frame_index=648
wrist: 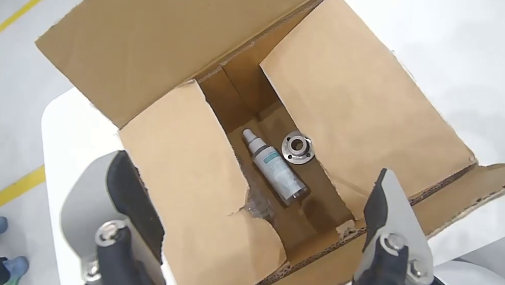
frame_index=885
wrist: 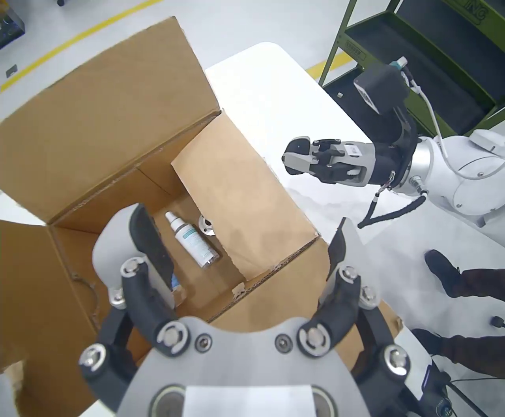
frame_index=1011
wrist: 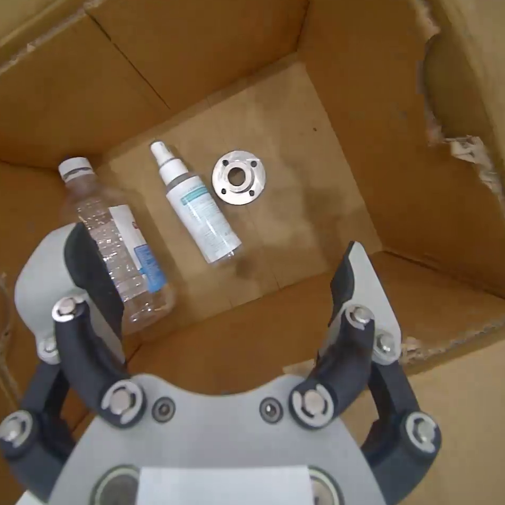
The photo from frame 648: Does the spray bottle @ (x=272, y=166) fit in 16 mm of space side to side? no
